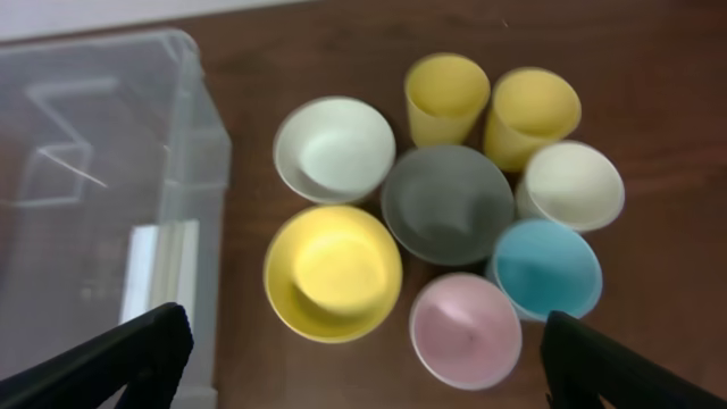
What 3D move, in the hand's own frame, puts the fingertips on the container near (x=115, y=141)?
left: 0.280m, then down: 0.038m, then forward: 0.332m
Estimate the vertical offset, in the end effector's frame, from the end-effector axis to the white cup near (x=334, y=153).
down: 0.051m
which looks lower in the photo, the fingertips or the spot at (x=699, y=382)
the spot at (x=699, y=382)
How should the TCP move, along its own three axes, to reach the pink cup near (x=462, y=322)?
right: 0.093m, then down: 0.168m, then forward: 0.190m
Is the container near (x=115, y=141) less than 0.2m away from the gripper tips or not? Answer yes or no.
no
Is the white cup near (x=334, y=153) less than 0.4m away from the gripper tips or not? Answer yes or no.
yes
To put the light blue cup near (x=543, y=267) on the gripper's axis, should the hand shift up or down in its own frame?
down
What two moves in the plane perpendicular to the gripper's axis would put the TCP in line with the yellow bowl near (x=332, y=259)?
left: 0.029m, then down: 0.133m
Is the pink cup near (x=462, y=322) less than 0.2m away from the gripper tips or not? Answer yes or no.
no
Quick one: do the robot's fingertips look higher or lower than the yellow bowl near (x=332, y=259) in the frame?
lower
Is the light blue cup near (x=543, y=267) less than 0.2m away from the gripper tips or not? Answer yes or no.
no
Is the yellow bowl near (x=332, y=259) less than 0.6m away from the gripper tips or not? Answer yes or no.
yes
